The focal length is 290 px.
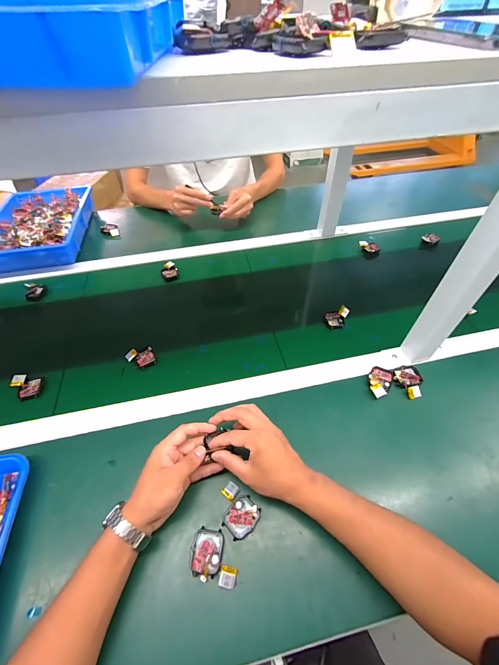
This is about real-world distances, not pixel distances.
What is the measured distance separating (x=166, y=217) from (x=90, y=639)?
0.896m

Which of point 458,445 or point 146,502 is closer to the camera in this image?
point 146,502

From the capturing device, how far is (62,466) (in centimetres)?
43.1

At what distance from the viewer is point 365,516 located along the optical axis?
326 millimetres

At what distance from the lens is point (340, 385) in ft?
1.615

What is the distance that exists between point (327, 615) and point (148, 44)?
54.6 centimetres

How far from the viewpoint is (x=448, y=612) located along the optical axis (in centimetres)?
27.7

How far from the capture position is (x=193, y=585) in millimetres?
335

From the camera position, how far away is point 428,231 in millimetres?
788

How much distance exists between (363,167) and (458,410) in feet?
7.594

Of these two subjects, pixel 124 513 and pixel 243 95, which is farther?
pixel 124 513

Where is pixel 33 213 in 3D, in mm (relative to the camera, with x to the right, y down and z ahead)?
(-610, -337, 816)

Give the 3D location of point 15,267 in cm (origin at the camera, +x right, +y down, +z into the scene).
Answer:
(-57.4, -16.0, 70.8)

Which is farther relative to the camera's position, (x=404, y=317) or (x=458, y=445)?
(x=404, y=317)

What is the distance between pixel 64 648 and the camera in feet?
0.895

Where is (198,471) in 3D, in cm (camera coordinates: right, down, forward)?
(-7.1, 19.3, 40.1)

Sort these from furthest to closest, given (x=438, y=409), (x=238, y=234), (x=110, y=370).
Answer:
(x=238, y=234), (x=110, y=370), (x=438, y=409)

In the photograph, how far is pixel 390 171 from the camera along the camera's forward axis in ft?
7.463

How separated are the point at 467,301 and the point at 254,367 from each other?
34.1cm

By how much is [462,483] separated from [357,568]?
193 millimetres

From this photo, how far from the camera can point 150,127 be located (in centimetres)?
21.8

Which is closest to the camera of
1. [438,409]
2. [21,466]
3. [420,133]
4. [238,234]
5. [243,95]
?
[243,95]

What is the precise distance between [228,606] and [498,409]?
48.2cm
